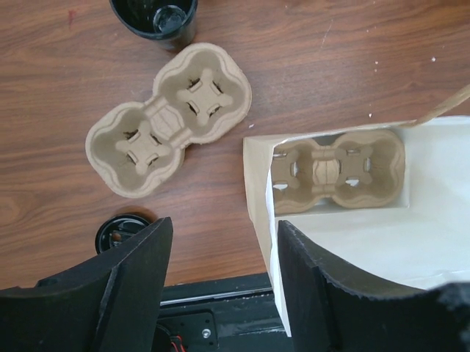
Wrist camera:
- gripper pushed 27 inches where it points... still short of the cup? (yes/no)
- no
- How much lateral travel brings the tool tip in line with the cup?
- left: 3.5 inches
